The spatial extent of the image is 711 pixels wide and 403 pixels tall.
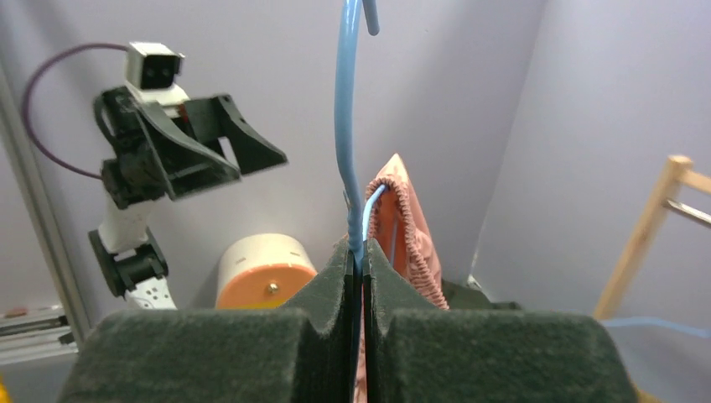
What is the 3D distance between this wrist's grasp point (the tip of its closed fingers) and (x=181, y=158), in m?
0.278

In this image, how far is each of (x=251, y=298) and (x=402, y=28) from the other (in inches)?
24.75

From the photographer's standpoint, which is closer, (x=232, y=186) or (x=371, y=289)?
(x=371, y=289)

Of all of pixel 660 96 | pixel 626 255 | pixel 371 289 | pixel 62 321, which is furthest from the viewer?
pixel 62 321

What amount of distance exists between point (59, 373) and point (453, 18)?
1.103 metres

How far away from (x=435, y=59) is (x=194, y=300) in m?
0.806

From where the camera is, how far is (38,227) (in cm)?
64.5

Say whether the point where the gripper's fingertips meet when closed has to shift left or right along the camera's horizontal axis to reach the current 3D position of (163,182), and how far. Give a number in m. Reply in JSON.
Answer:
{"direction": "left", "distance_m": 0.195}

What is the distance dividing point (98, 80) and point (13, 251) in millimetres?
516

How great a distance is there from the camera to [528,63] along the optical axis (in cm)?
88.2

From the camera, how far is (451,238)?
3.530ft

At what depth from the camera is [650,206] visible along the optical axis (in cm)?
38.2

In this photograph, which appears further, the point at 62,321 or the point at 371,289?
the point at 62,321

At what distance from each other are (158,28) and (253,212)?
1.305 ft

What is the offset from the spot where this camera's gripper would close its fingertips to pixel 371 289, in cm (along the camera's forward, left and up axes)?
(-5.9, -0.4, -0.5)

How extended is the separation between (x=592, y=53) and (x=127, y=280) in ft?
3.186

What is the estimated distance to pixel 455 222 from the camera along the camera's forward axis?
3.452 ft

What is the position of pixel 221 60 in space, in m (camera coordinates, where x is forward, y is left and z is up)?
(0.673, 0.261, 0.273)

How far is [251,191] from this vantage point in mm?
810

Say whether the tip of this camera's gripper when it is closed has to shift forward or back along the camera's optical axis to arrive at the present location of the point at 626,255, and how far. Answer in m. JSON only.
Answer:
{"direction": "forward", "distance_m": 0.264}

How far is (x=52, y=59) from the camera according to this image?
581mm

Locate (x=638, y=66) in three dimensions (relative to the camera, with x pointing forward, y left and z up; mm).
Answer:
(644, -495, 252)

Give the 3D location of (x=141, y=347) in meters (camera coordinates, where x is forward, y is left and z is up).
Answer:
(0.032, 0.020, -0.012)

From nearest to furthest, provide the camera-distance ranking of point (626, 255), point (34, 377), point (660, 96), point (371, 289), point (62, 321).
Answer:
1. point (371, 289)
2. point (626, 255)
3. point (660, 96)
4. point (34, 377)
5. point (62, 321)

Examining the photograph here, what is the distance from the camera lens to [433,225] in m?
1.029

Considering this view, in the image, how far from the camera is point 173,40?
633 mm
